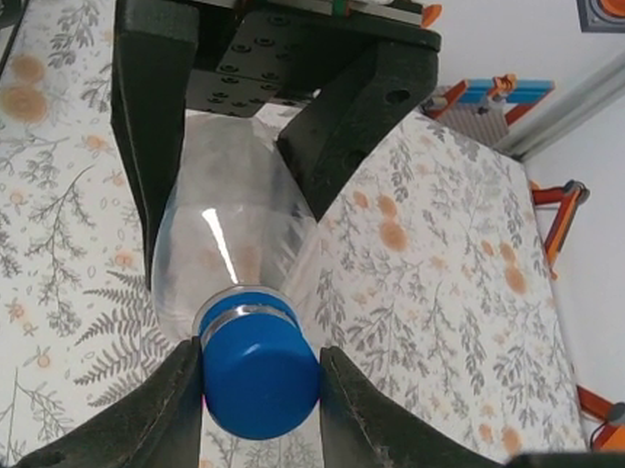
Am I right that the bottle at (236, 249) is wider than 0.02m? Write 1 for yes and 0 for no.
1
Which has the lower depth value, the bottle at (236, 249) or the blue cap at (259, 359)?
The blue cap.
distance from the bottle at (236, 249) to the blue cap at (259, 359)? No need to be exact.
Approx. 5cm.
